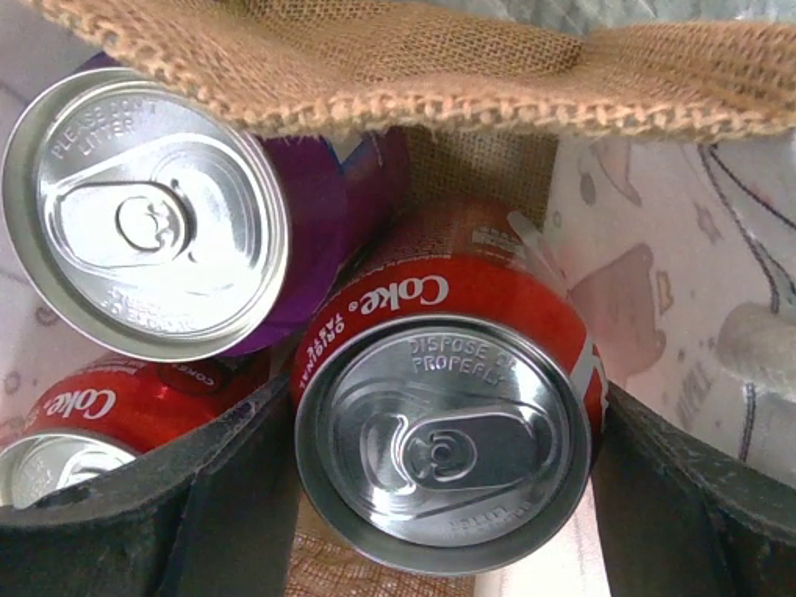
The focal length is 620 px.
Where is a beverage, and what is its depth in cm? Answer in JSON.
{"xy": [451, 382], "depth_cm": 11.0}
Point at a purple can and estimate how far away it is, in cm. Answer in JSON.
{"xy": [183, 236], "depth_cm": 11.0}
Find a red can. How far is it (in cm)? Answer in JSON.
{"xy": [121, 408], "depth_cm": 12.5}
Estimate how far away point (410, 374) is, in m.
0.111
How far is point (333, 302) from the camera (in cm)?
12.2
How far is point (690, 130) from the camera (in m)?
0.062
